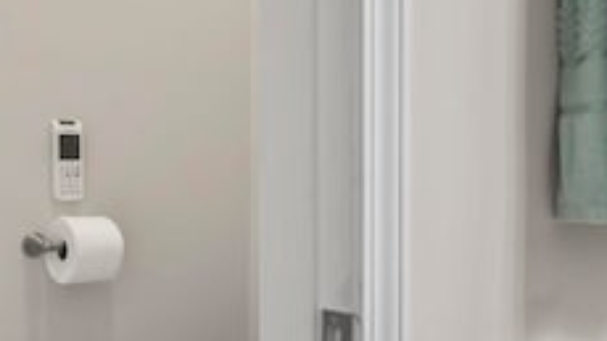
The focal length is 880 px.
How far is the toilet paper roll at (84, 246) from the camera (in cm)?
172.7
